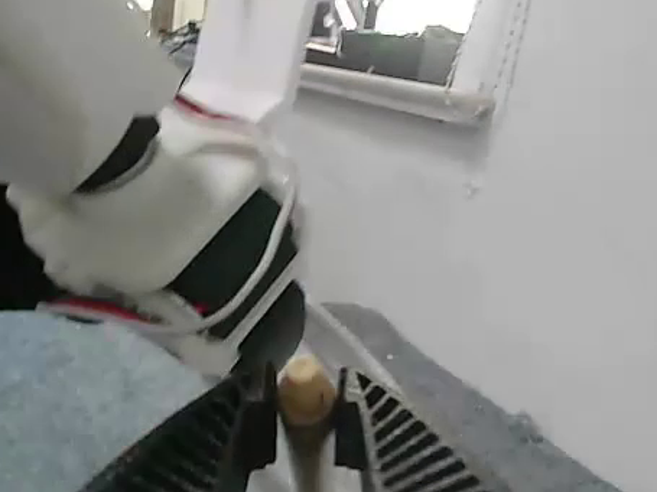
Is the thin tan-tipped stick near [306, 430] less than 5 centimetres away from where the picture was taken?
Answer:
No.
From the camera, how far is the point at [633, 46] (cm)? Just the number.
Answer:
46.9
Which is nearer in depth, the point at [418, 10] or the point at [442, 475]?
Answer:
point at [442, 475]
how much further back is the point at [510, 284] compared to the point at [247, 341]
I need it in cm. Just the number.
Answer:
39.0
